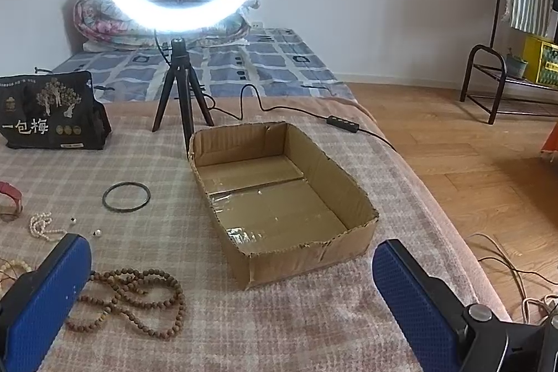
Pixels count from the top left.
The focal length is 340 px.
(1) What is the direct line distance between the cardboard box located at (288,213) and the black snack bag located at (37,111)? Use meters.
Solution: 0.484
(2) how wide would u say the cardboard box located at (288,213) is
Use meters.
Solution: 0.181
(3) Pick the nearer of the tripod located at (181,71) and the cardboard box located at (288,213).
Solution: cardboard box
(4) Distance of the black snack bag from the lens? Use meters.
Solution: 0.570
